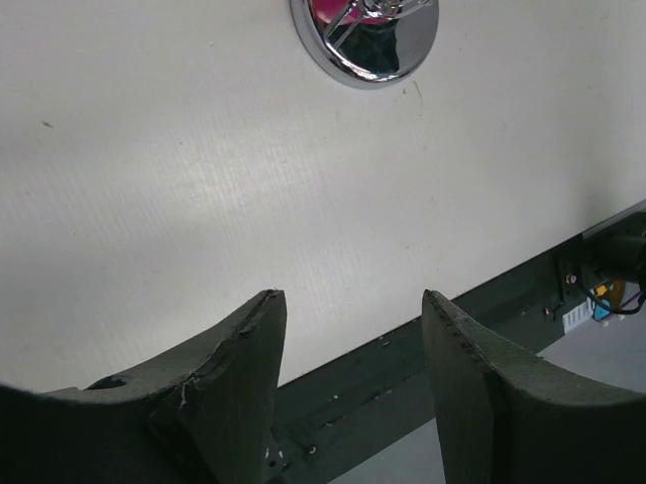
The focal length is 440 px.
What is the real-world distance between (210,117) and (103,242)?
0.13 meters

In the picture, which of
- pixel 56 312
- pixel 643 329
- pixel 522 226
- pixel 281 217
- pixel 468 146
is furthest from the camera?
pixel 643 329

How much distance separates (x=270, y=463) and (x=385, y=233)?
254 mm

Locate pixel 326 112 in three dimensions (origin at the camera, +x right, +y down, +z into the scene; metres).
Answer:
(0.004, -0.120, 0.406)

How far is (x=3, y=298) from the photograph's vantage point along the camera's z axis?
0.33 meters

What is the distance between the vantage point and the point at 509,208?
509 millimetres

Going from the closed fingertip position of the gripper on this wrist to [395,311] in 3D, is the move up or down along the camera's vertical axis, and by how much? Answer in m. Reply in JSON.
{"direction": "down", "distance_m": 0.054}

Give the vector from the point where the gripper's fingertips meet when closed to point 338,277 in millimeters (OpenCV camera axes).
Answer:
(5, 15, 284)

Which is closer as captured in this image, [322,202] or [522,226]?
[322,202]

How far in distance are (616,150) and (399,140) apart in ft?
1.18

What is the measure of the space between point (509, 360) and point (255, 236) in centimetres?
32.8

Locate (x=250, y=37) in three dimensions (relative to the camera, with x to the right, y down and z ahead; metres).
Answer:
(-0.060, -0.171, 0.372)

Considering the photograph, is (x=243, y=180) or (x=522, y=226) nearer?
(x=243, y=180)

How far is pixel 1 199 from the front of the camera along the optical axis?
0.32m

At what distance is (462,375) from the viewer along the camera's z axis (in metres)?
0.09

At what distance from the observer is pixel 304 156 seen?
1.323 feet

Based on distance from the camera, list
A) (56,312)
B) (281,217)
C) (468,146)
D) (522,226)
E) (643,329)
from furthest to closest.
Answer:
(643,329), (522,226), (468,146), (281,217), (56,312)

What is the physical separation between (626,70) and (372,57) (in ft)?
1.34

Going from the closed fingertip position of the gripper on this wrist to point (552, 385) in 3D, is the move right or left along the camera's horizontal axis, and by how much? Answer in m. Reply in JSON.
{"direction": "right", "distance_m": 0.026}

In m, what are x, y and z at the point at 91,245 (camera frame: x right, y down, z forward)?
(-0.177, 0.003, 0.348)

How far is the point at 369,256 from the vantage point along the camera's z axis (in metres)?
0.44

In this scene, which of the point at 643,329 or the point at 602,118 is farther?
the point at 643,329

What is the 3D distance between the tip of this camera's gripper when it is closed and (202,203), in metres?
0.26

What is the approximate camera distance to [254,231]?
0.40m

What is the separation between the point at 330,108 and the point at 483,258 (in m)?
0.25

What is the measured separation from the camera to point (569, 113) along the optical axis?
530 mm

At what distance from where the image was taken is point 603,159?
22.29 inches
